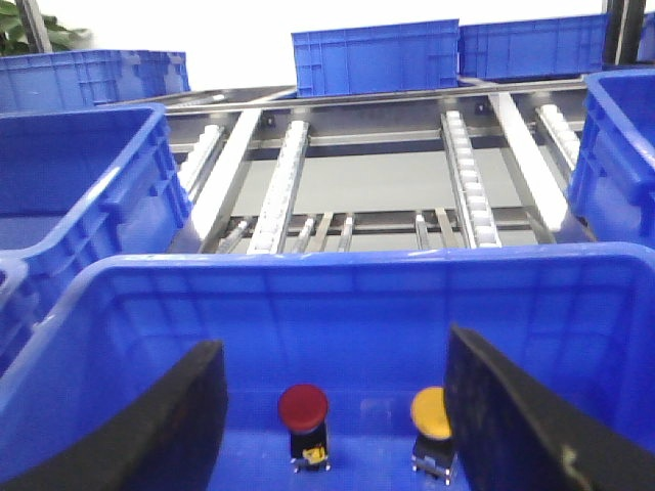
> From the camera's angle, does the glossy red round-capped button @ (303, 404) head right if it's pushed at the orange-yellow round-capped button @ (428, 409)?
yes
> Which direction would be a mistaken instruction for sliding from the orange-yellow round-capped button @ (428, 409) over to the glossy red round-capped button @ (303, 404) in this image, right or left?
right
